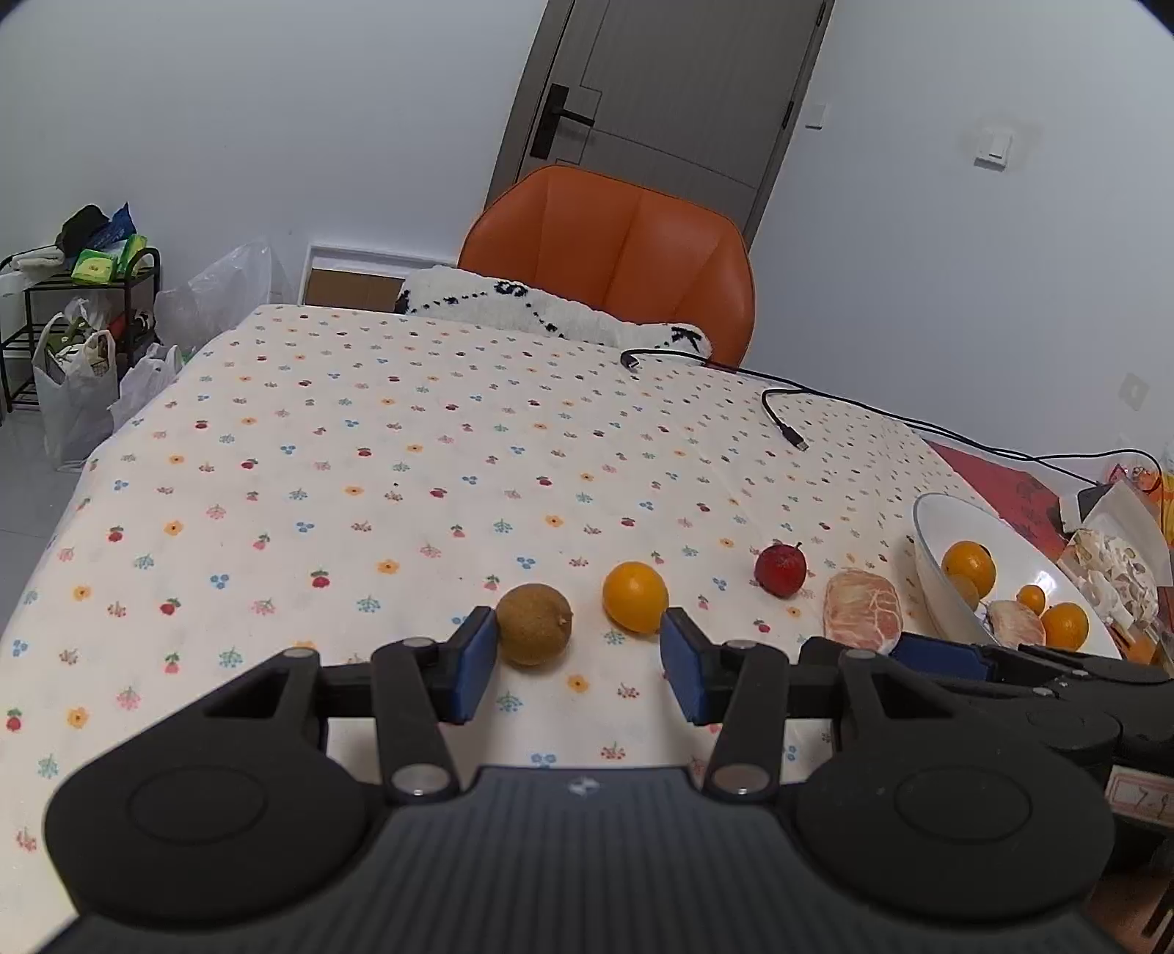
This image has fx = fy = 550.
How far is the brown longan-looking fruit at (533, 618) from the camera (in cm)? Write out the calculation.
Physical span ~ 2.8 cm
Edge pixels: (530, 583), (539, 669)
Span in the image = sqrt((539 - 530)**2 + (669 - 583)**2) = 86 px
Distance from the camera = focal length * physical span / span in the image = 550 * 2.8 / 86 = 17.9 cm
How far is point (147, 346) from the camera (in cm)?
121.0
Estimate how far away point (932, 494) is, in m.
0.319
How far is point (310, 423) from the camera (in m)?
0.254
